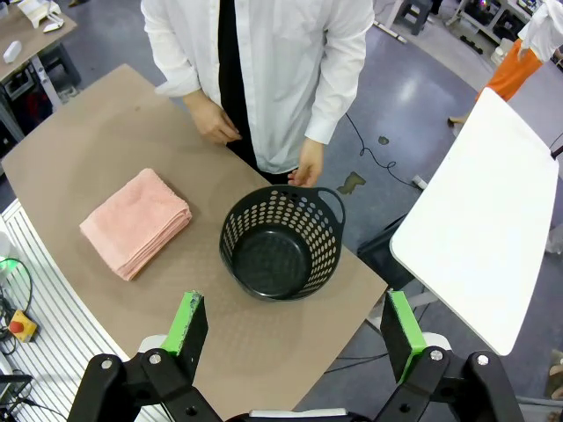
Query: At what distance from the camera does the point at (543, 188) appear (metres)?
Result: 1.141 metres, roughly.
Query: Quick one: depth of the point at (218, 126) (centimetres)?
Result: 79.9 centimetres, roughly.
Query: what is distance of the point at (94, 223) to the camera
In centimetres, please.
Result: 69.9 centimetres or so.
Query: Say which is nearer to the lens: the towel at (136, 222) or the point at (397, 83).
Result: That's the towel at (136, 222).
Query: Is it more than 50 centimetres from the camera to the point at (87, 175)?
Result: Yes.
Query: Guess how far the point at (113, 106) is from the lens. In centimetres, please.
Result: Estimated at 92.0 centimetres.
